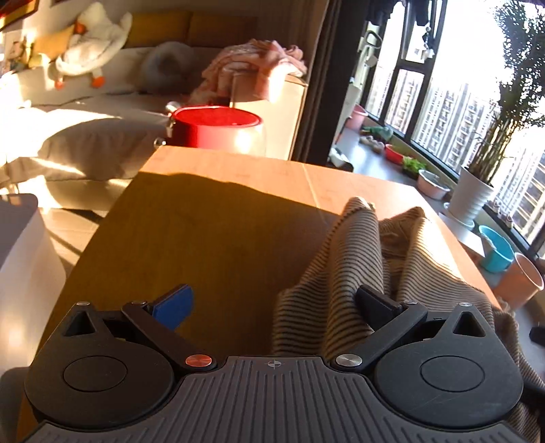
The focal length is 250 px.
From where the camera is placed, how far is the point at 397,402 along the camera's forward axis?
0.139 ft

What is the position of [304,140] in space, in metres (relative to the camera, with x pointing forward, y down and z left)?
(1.081, -0.374, -0.137)

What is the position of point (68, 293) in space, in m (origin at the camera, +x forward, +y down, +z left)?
(0.169, 0.061, 0.185)

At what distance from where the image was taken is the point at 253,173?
0.40 m

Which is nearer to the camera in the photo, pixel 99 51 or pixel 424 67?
pixel 99 51

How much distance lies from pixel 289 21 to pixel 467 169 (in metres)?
1.59

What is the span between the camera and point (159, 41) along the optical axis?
3.555 ft

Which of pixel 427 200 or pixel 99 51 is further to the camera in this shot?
pixel 427 200

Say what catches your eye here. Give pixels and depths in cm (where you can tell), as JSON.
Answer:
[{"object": "wooden counter", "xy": [211, 232], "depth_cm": 27.5}, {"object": "striped knit garment", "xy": [354, 272]}, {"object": "round red tub", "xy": [214, 131], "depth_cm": 48.2}]

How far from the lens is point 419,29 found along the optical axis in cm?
200.9

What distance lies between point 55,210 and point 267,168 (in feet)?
3.71

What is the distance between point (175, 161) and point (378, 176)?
6.483ft

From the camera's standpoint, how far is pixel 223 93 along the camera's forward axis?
2.524 feet

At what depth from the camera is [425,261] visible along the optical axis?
0.22 meters

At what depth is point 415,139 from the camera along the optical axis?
254.9 cm

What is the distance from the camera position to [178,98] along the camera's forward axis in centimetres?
101.4

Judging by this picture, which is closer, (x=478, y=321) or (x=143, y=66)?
(x=478, y=321)

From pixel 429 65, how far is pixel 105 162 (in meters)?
3.14
